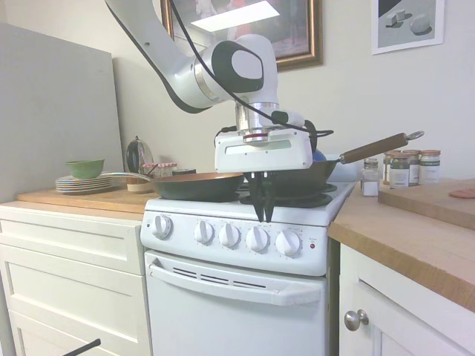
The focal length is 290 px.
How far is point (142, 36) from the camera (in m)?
0.486
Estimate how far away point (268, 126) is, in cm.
52.8
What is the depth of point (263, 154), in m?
0.554
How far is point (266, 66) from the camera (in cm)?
53.3
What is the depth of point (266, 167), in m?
0.553
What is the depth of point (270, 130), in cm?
53.3
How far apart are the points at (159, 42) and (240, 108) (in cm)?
17.9
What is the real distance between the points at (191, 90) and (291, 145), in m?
0.202
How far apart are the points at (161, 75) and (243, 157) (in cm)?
21.6
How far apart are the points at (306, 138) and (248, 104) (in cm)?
12.7
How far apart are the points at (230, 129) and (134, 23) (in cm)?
25.0
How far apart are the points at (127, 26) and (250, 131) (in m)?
0.268
